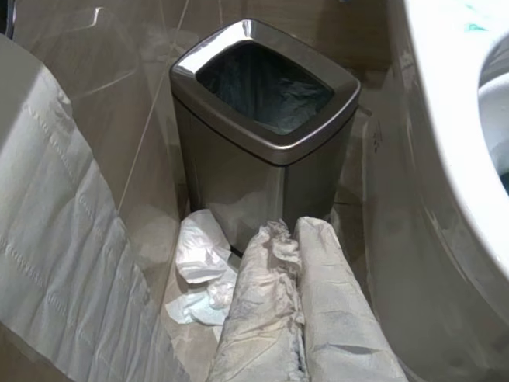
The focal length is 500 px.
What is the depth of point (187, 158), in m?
0.770
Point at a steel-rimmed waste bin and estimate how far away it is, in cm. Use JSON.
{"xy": [266, 95], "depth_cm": 76.3}
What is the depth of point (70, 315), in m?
0.243
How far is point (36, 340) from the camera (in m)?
0.210
